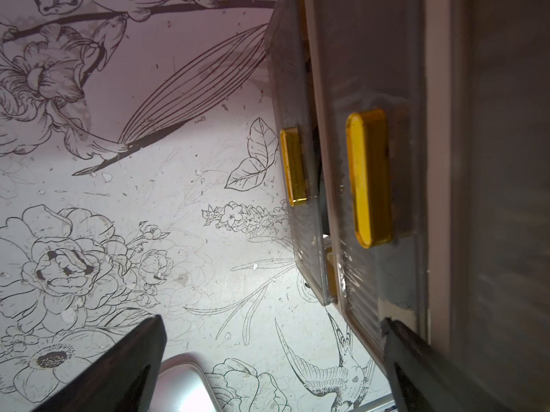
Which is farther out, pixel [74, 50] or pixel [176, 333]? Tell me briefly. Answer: The farther one is pixel [176, 333].
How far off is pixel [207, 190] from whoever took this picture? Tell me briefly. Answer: The camera is 208 mm from pixel [207, 190].
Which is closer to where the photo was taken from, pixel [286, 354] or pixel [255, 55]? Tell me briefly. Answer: Pixel [255, 55] sits closer.
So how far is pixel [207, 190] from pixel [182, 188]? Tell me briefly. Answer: Estimated: 22 mm.
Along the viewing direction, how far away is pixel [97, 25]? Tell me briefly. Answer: The depth is 167 mm.
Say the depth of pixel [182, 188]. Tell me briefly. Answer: It's roughly 202 mm from the lens.
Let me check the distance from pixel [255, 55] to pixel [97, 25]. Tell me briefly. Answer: Close to 117 mm.
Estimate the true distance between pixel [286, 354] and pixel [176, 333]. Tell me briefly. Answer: The distance is about 120 mm.
